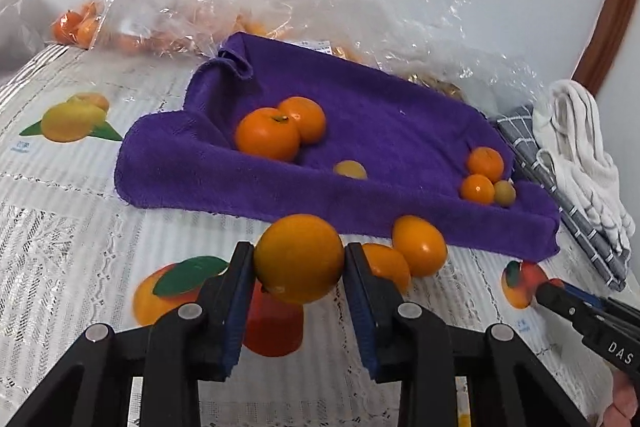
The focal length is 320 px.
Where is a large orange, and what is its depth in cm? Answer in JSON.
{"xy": [298, 254], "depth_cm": 10.5}
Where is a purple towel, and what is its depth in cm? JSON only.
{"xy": [412, 137], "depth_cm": 31.7}
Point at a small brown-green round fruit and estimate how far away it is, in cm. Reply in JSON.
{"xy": [504, 191], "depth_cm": 26.2}
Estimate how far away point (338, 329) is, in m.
0.15
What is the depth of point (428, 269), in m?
0.17
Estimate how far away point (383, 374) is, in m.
0.06
